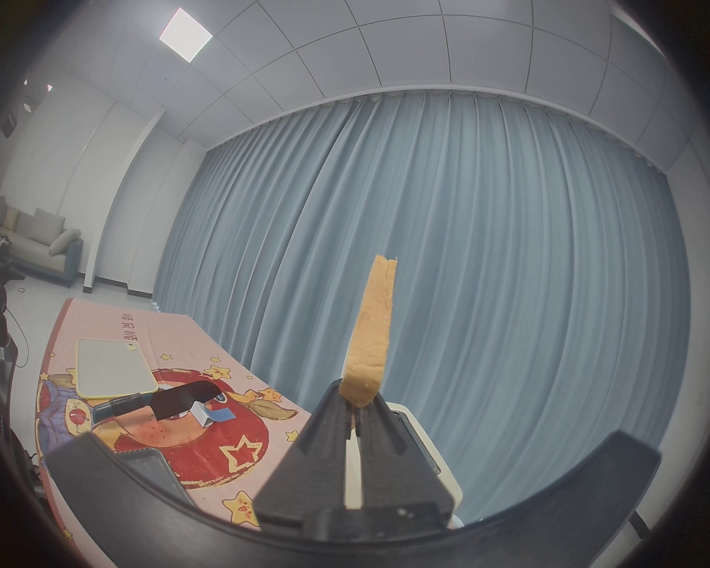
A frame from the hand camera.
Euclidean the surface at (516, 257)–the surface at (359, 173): 1021 mm
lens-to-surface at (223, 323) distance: 1341 mm
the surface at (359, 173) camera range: 1141 mm
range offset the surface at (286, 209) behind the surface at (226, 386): 873 mm
